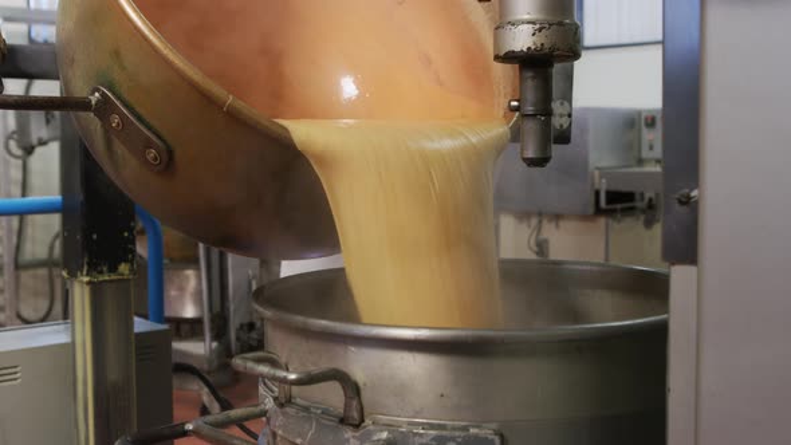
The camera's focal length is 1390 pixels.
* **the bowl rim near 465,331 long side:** 0.55 m
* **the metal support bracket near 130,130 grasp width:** 0.04 m
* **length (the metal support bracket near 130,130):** 0.16 m
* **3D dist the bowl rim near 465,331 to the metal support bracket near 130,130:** 0.61 m
